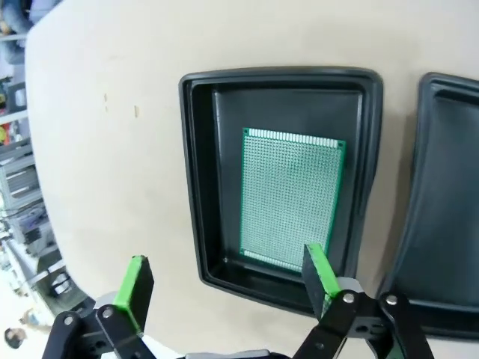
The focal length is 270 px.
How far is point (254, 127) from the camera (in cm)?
20.3
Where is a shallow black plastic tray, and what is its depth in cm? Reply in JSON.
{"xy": [436, 263], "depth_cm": 16.6}
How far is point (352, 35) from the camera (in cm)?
14.8
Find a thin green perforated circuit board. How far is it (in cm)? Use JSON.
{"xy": [292, 173], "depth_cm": 20.1}
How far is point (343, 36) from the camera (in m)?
0.150
